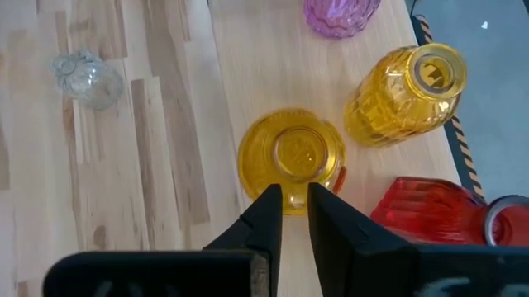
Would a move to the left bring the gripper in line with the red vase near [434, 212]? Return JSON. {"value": false}
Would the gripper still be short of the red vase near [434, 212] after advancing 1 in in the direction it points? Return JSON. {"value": true}
